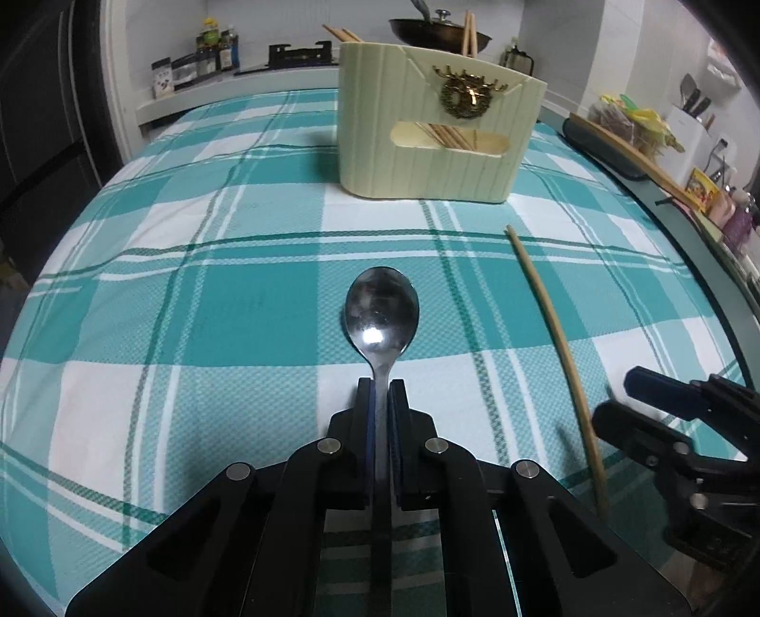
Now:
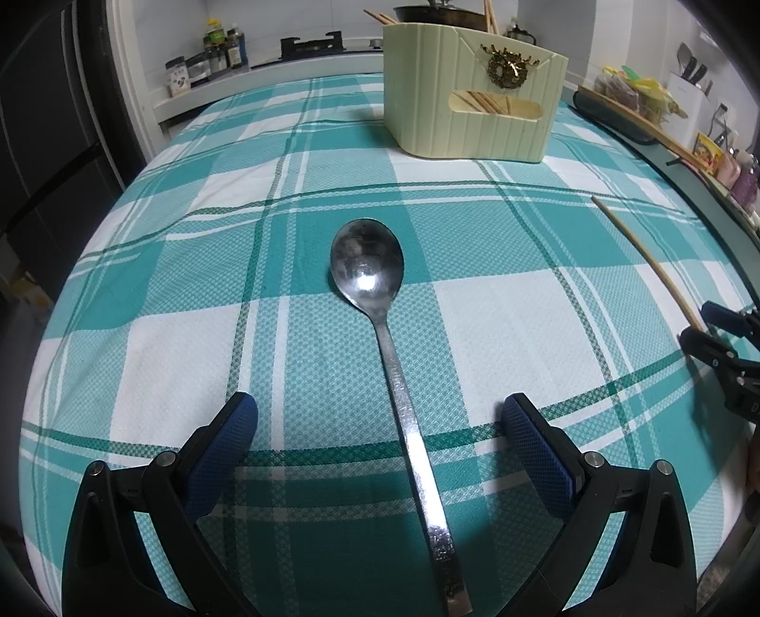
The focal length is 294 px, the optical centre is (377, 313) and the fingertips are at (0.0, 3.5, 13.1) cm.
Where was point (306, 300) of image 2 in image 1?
[193, 372]
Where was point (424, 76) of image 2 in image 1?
[364, 105]
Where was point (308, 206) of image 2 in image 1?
[222, 257]
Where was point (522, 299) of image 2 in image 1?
[420, 394]
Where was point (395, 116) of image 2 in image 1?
[340, 146]
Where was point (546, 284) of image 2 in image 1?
[458, 373]
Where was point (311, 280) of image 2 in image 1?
[202, 350]
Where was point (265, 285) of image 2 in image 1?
[163, 350]
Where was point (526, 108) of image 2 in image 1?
[489, 142]
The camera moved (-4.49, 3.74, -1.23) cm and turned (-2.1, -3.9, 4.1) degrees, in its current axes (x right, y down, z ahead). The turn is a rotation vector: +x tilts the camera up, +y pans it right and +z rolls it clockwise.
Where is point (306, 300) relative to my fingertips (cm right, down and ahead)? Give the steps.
Same point in image 1: (193, 372)
Lens distortion: too large to triangulate
Depth ≈ 14.1 cm
Right of the camera = (x - centre x) · depth / focal length = (306 - 377) · 14.1 / 294 = -3.4 cm
Down from the camera = (y - centre y) · depth / focal length = (300 - 313) · 14.1 / 294 = -0.6 cm
Offset = (right, down, depth) - fingertips = (-3.4, -0.6, 14.1) - (0.0, 3.5, 13.1) = (-3.4, -4.1, 1.0) cm
Would closing now pinch that exact spot? no
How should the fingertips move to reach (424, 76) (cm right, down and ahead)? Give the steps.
Same point in image 1: (364, 105)
Lens distortion: too large to triangulate
Depth ≈ 16.9 cm
Right of the camera ≈ 3.6 cm
Down from the camera ≈ -18.3 cm
Offset = (right, down, depth) - fingertips = (3.6, -18.3, 16.9) - (0.0, 3.5, 13.1) = (3.6, -21.8, 3.8) cm
Would closing now pinch that exact spot? no
